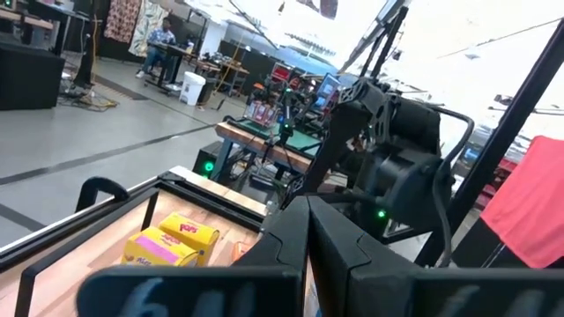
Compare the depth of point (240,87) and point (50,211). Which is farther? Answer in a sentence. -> Out of point (240,87) and point (50,211), the one further from the camera is point (240,87).
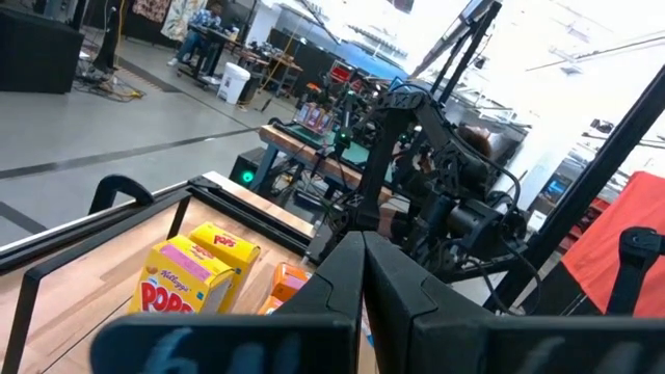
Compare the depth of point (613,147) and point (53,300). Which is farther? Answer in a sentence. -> Out of point (613,147) and point (53,300), the one further from the camera is point (613,147).
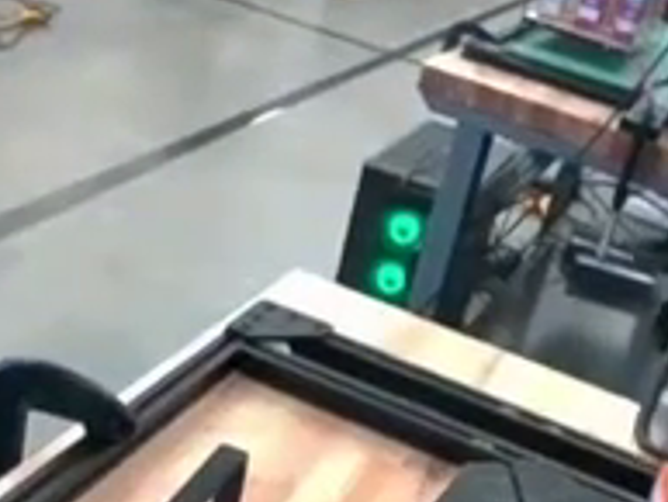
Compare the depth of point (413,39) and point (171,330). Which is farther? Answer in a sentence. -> Out of point (413,39) and point (171,330), the one further from the camera is point (413,39).
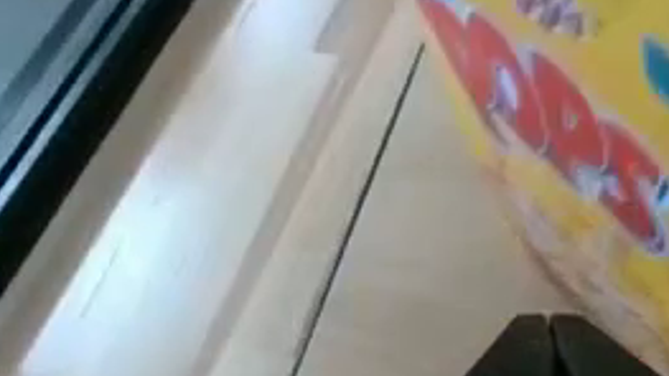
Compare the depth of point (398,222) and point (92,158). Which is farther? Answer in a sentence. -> Out of point (398,222) and point (92,158), the one further from the camera is point (92,158).
